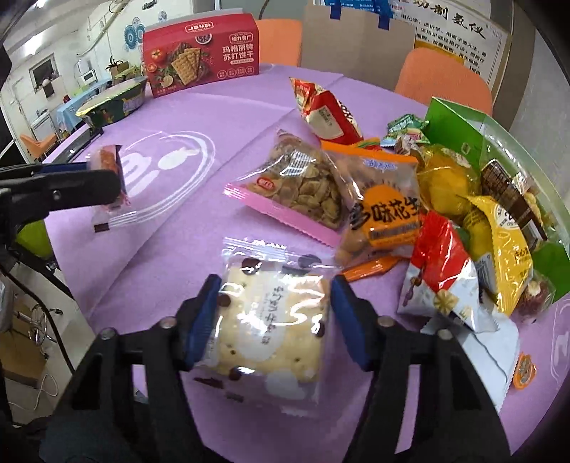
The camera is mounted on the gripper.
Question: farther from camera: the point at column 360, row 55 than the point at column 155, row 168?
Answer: Yes.

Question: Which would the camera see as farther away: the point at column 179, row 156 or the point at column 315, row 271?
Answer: The point at column 179, row 156.

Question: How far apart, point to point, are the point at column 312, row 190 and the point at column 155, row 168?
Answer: 163 millimetres.

